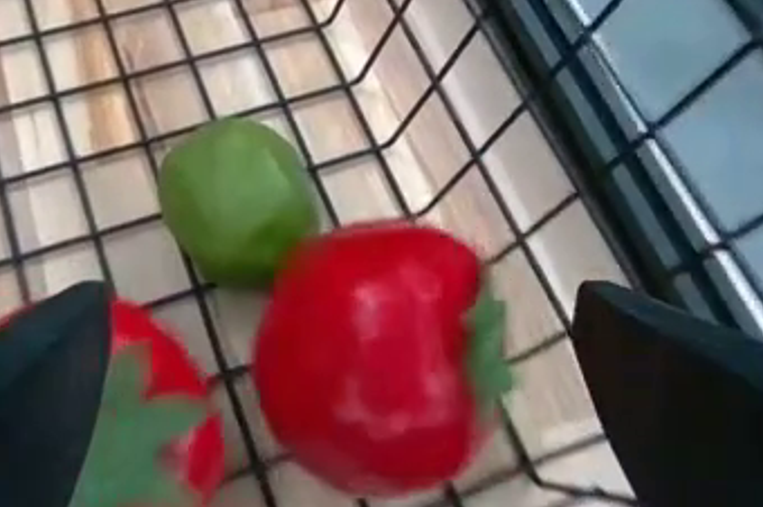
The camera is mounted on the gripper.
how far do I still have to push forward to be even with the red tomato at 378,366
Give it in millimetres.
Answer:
44 millimetres
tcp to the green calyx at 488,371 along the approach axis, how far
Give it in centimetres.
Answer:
5.3 centimetres
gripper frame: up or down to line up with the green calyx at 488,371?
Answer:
down
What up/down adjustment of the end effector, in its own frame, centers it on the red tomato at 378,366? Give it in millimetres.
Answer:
down 37 millimetres
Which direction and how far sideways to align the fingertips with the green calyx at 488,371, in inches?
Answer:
right 1.4 inches
